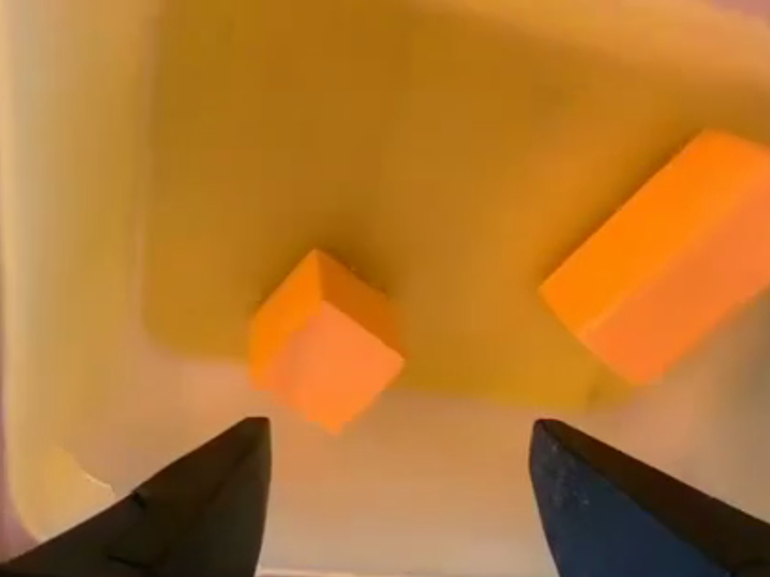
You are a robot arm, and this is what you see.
Question: If the small solid orange cube at (322, 343) tows the longer orange bar at (684, 254) behind it, which way is the pair heading in the image, right or left?
Answer: left

Question: If the arm must approach the longer orange bar at (684, 254) from the side without crossing over the small solid orange cube at (322, 343) in the image, should it come from the right or left?
Answer: right

